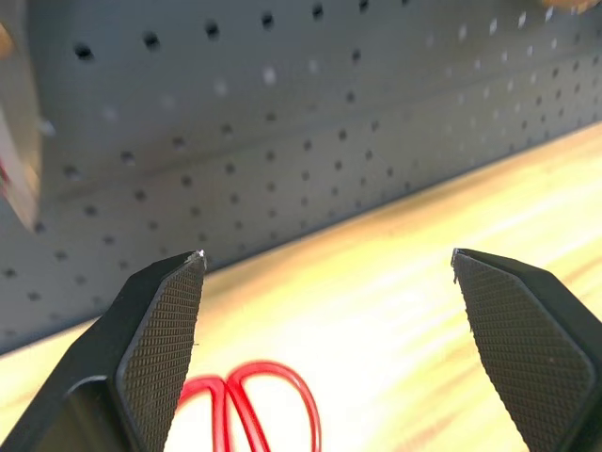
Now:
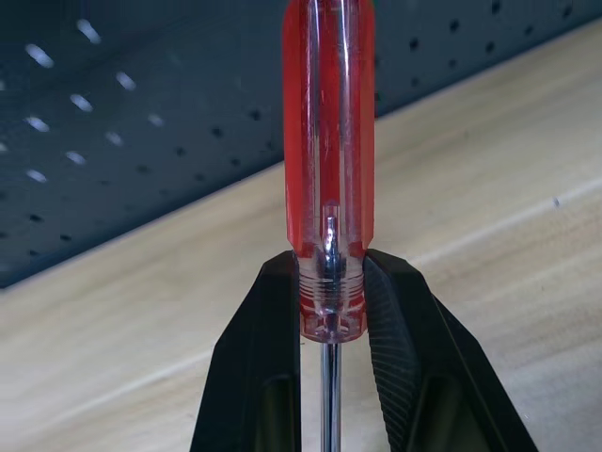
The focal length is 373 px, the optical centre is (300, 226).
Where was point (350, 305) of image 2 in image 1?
out of view
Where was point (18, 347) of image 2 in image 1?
out of view
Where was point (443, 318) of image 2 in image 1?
on the gripper
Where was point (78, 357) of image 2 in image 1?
out of view
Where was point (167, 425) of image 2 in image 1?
out of view
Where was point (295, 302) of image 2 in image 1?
on the gripper
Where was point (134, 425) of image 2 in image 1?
out of view
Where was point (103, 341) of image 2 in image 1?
out of view
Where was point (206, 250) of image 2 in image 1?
out of view
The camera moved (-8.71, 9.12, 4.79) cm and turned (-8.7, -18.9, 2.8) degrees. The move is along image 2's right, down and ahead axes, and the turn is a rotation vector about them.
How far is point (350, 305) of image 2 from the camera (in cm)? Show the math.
Match in image 1: out of view, so can't triangulate
Depth by eye ≈ 9.7 cm
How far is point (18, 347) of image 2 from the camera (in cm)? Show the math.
Match in image 1: out of view, so can't triangulate
Depth by eye ≈ 23.8 cm
